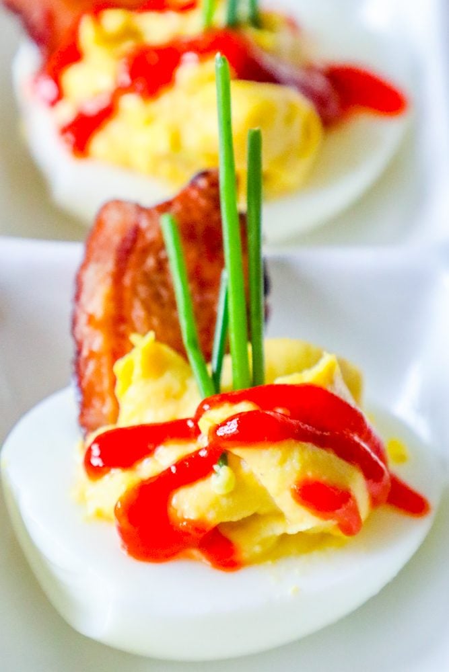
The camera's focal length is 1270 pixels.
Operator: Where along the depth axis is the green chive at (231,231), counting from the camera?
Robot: 14.1 cm
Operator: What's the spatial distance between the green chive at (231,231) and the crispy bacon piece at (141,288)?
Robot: 3.1 cm
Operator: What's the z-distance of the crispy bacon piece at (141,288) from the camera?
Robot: 16.8 cm
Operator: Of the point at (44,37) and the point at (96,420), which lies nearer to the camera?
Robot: the point at (96,420)
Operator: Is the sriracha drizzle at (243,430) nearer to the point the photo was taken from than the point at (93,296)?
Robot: yes
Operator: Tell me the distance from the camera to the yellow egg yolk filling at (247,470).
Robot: 13.7 cm
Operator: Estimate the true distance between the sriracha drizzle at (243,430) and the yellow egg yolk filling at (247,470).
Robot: 0.5 cm
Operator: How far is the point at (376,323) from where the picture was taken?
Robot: 18.5 cm
